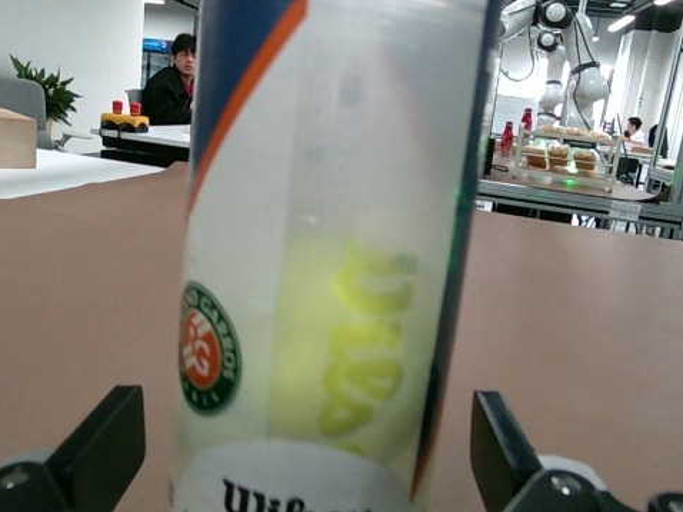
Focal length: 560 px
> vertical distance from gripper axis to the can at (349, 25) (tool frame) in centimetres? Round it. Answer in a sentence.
I'd say 10 cm up.
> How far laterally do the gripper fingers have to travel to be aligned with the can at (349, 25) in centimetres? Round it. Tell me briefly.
1 cm to the right, more or less.
